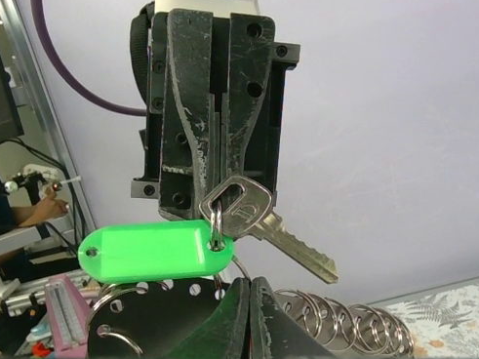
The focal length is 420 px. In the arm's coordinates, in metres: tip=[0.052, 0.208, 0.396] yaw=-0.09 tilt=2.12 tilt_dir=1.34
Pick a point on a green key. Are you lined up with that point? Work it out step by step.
Green key: at (155, 251)
Spot straight below the gripper: below the picture
Gap right in the picture ≈ -0.028 m
Gap up in the picture ≈ 0.001 m
Picture right, in the arm's axes = (cos(yaw), sin(yaw)) = (cos(-0.09), sin(-0.09)) = (0.996, -0.090)
Picture up, in the arm's axes = (-sin(yaw), cos(yaw)) = (0.090, 0.996)
Move = gap right · picture right + gap up · picture up = -0.028 · (0.996, -0.090) + 0.001 · (0.090, 0.996) = (-0.028, 0.004) m
New position = tip + move = (0.052, 0.208) + (-0.028, 0.004) = (0.024, 0.212) m
Length of the move = √((-0.028)² + 0.004²) = 0.028 m
Lined up (within 0.02 m)? 0.028 ≥ 0.02, so no
